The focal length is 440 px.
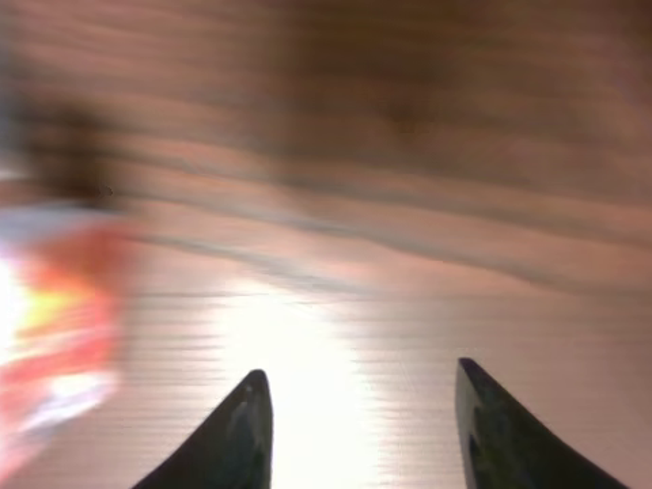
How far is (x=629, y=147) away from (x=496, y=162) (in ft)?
0.154

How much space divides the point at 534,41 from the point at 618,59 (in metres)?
0.029

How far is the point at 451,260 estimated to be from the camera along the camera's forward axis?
157mm

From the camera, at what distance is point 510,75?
142 millimetres

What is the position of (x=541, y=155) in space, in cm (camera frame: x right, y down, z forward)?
(7.4, -3.1, 14.7)

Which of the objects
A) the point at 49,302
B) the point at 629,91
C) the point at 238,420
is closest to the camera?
the point at 238,420

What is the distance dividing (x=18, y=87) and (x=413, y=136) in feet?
0.429

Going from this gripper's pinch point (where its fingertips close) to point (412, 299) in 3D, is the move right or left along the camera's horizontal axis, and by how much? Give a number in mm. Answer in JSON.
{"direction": "right", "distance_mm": 26}

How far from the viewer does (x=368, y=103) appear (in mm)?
146

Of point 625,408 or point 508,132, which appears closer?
point 508,132

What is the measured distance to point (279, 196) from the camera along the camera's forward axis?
154 mm

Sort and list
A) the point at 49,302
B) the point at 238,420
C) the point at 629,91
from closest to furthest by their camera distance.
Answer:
the point at 238,420, the point at 629,91, the point at 49,302

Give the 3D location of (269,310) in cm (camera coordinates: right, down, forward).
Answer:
(-2.0, 2.4, 16.4)

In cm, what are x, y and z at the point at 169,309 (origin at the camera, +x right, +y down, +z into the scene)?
(-5.7, 2.4, 16.5)

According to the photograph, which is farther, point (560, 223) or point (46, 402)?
point (46, 402)

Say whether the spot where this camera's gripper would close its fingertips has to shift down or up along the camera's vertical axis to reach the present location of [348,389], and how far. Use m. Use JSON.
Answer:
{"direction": "down", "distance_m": 0.022}

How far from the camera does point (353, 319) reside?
163mm

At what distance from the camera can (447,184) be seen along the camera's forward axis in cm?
15.1

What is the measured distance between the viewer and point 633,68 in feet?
0.458

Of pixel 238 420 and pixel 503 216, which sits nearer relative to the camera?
pixel 238 420

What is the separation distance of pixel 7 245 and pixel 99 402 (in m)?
0.067

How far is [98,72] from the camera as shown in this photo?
0.146 metres

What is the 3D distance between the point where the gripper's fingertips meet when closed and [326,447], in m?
0.095

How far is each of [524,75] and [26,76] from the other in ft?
0.535

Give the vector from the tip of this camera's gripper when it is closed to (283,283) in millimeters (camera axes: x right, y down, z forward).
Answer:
(-21, -20, 66)

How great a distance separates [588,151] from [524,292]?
0.178ft

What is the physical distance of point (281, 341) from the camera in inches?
6.55
